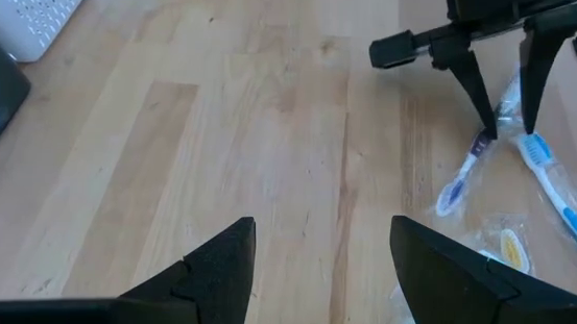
Moving the white basket seen at column 23, row 7 away from the photo's centre by pulling: which side is the puller on, left or right? left
To grab the toothbrush seen at column 531, row 144, should the gripper head right or left in the camera's view? right
To set a sponge in the opposite half of the image from the part of the white basket seen at column 23, row 7, should the robot put it in the right or left half? right
